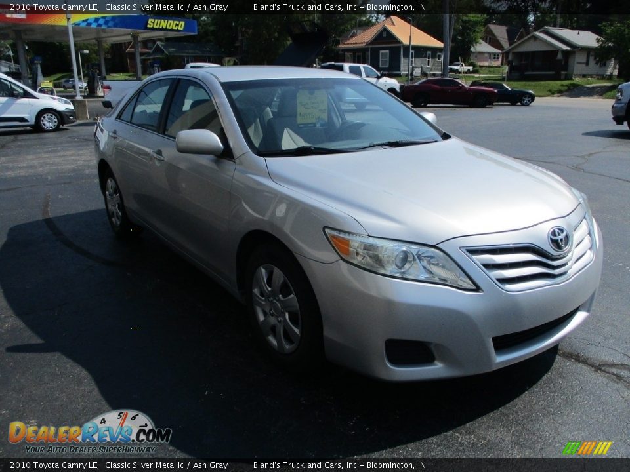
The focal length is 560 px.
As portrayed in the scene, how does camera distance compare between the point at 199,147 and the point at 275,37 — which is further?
the point at 275,37

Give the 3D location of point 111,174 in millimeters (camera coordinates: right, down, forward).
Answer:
(-2041, -621, 5570)

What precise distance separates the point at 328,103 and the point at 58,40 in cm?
4108

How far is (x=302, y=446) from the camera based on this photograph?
2596 millimetres

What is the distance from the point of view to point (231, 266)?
11.4ft

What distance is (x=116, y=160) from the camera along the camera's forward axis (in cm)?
523

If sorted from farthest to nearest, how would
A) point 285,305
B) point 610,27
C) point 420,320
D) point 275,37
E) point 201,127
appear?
point 275,37, point 610,27, point 201,127, point 285,305, point 420,320

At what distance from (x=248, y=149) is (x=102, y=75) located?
3889 centimetres

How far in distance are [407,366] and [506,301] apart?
0.54 meters

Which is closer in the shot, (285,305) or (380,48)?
(285,305)

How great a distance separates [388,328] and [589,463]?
107 centimetres

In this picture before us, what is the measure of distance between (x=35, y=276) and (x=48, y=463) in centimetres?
262

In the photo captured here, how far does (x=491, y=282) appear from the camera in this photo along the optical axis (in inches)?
99.0

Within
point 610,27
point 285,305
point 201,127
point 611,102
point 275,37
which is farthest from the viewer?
point 275,37

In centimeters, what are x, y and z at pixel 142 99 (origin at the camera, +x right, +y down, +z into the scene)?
(-159, -126, 512)

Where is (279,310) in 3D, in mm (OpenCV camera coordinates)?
(-197, 410, 3064)

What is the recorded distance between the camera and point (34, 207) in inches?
282

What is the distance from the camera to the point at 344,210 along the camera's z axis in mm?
2734

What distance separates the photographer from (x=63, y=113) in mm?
16609

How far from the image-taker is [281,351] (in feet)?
10.2

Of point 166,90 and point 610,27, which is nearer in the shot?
point 166,90

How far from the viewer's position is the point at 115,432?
2.73 meters

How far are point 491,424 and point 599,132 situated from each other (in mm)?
14426
